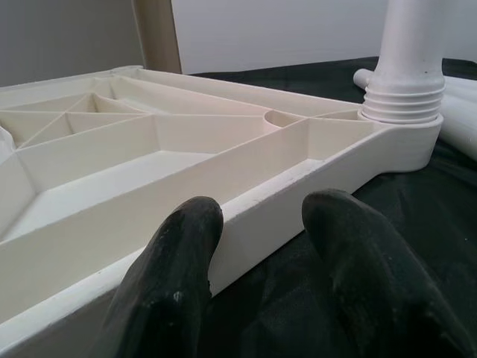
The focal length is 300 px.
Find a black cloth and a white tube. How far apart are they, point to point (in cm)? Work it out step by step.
Black cloth: at (273, 311), depth ≈ 11.6 cm
White tube: at (405, 89), depth ≈ 18.1 cm
Difference across the image ≈ 13.9 cm
Depth difference = 18.1 − 11.6 = 6.5 cm
Distance = √(difference across the image² + depth difference²) = √(13.9² + 6.5²) = 15.3 cm
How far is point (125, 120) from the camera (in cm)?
23.6
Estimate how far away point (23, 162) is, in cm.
19.8
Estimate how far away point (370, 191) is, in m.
0.186
